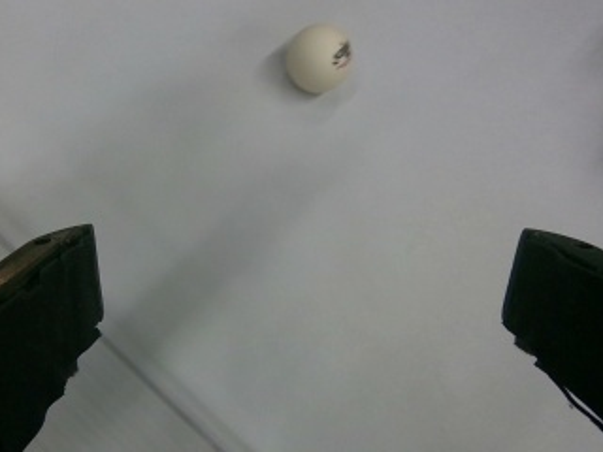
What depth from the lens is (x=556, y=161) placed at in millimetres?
302

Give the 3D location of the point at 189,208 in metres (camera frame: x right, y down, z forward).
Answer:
(-0.067, -0.011, 0.237)

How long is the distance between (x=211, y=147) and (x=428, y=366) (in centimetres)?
18.5

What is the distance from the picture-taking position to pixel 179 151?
24.2cm

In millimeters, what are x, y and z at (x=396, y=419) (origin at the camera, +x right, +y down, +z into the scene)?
(54, 111, 240)

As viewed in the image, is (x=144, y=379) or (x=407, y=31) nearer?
(x=144, y=379)

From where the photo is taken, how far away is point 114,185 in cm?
22.9

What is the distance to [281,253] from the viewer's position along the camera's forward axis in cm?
24.4

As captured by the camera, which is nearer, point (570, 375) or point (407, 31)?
point (570, 375)

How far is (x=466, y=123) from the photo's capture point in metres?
0.292

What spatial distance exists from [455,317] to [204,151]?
0.185 meters

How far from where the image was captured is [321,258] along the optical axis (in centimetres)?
24.9

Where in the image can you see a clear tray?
(155,387)

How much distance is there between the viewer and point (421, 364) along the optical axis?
0.250 m

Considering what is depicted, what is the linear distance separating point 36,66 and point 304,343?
0.231 m

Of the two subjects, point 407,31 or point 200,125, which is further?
point 407,31

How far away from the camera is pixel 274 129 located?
259 millimetres

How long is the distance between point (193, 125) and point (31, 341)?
20.3 centimetres

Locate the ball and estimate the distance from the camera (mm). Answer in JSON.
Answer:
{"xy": [319, 59], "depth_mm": 237}
